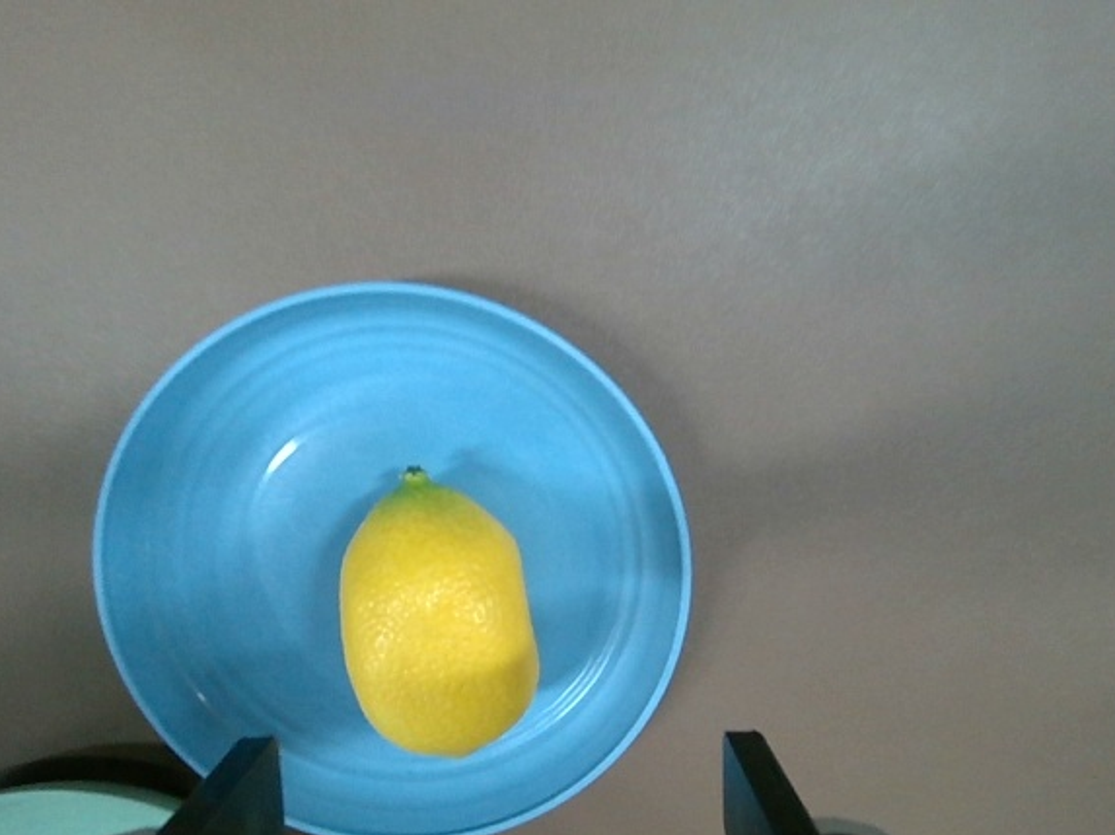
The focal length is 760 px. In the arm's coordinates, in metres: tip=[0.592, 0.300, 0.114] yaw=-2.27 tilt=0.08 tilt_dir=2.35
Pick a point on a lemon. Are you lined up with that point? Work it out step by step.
Lemon: pixel (438, 619)
Where the gripper would land: (516, 633)
Offset right in the image ~ -0.021 m
Offset up in the image ~ 0.008 m
Image right, in the arm's axes = (cos(yaw), sin(yaw)) = (cos(-2.27), sin(-2.27)) = (-0.644, -0.765)
Image up, in the arm's axes = (-sin(yaw), cos(yaw)) = (0.765, -0.644)
Move = offset right * image right + offset up * image up = -0.021 * (-0.644, -0.765) + 0.008 * (0.765, -0.644) = (0.020, 0.011) m
Goal = tip + move = (0.592, 0.300) + (0.020, 0.011) = (0.612, 0.311) m
Length of the move = sqrt(0.020**2 + 0.011**2) = 0.023 m
Lined up (within 0.02 m)? 0.023 >= 0.02, so no
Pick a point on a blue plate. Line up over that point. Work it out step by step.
Blue plate: pixel (220, 528)
Where the gripper would land: (516, 633)
Offset right in the image ~ -0.101 m
Offset up in the image ~ 0.024 m
Image right, in the arm's axes = (cos(yaw), sin(yaw)) = (cos(-2.27), sin(-2.27)) = (-0.644, -0.765)
Image up, in the arm's axes = (-sin(yaw), cos(yaw)) = (0.765, -0.644)
Move = offset right * image right + offset up * image up = -0.101 * (-0.644, -0.765) + 0.024 * (0.765, -0.644) = (0.083, 0.062) m
Goal = tip + move = (0.592, 0.300) + (0.083, 0.062) = (0.675, 0.362) m
Length of the move = sqrt(0.083**2 + 0.062**2) = 0.104 m
Lined up to begin with (within 0.02 m)? 0.104 >= 0.02, so no
